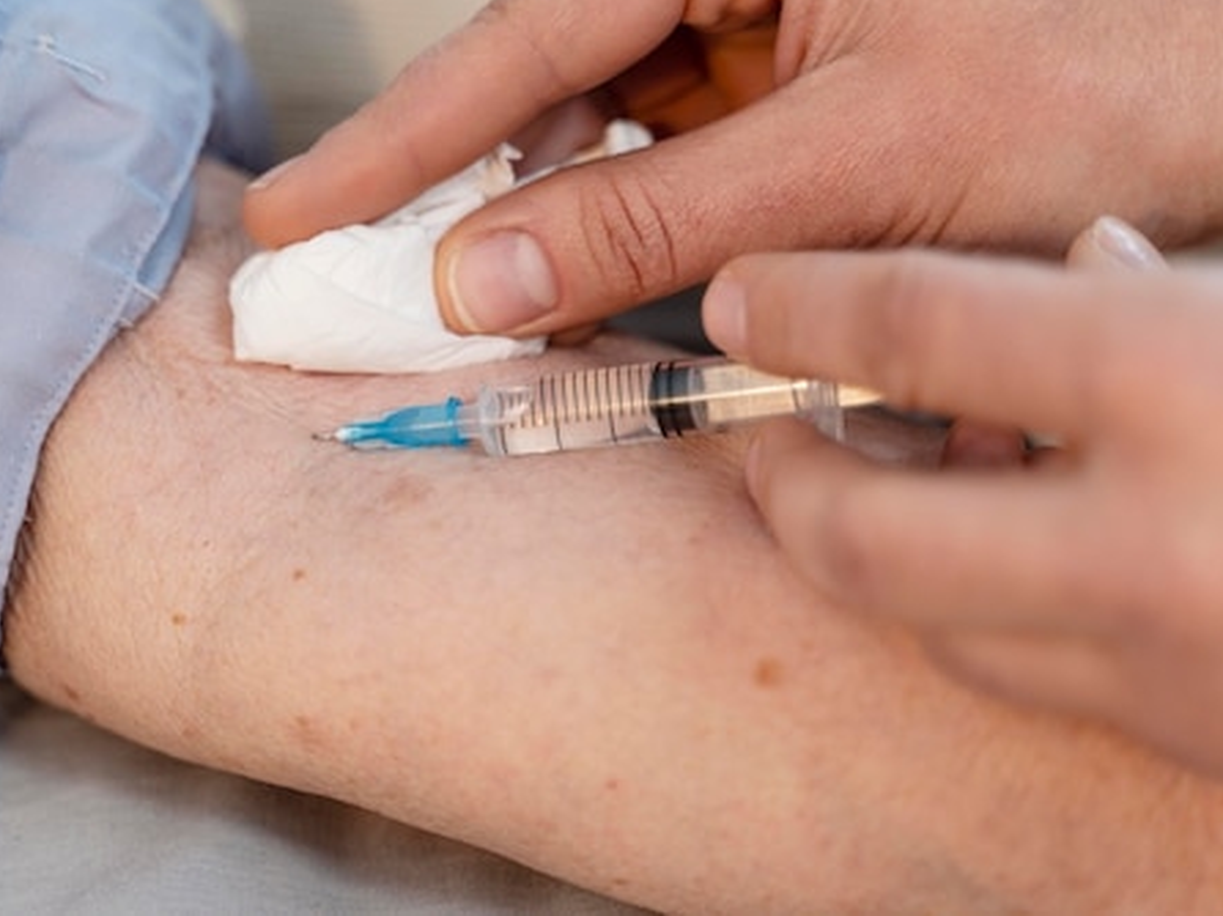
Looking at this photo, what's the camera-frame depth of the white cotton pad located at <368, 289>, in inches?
approx. 14.7 in

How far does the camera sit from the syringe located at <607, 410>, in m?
approx. 0.357 m

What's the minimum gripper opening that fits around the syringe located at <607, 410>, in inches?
approx. 0.4 in

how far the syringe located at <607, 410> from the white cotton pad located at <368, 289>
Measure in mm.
approx. 45 mm

